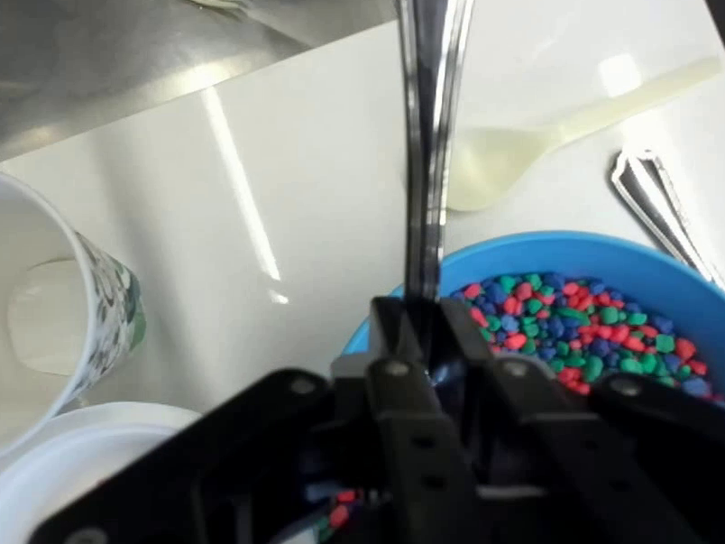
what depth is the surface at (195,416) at 240 mm
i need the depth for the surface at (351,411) 122 mm
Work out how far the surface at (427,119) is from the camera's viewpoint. 149 mm
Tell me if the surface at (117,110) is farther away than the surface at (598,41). yes
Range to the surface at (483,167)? 298 mm
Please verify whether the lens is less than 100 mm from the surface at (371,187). no
